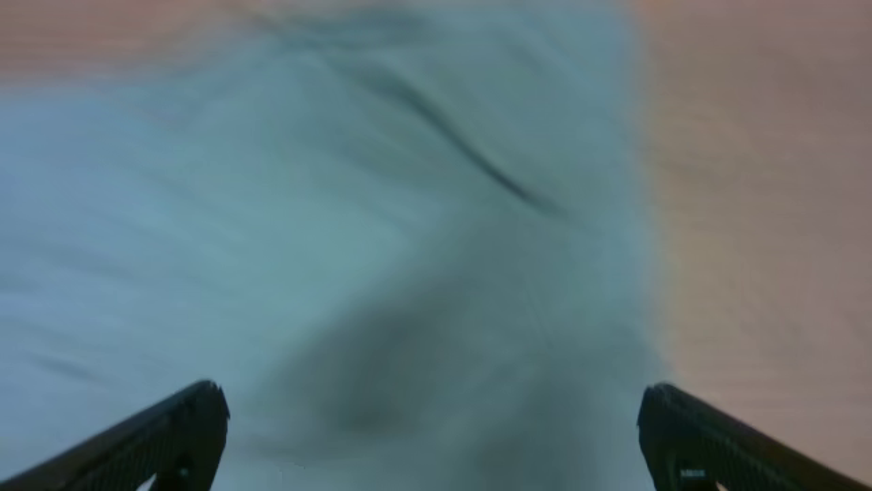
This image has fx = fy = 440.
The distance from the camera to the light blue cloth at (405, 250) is 23 centimeters.
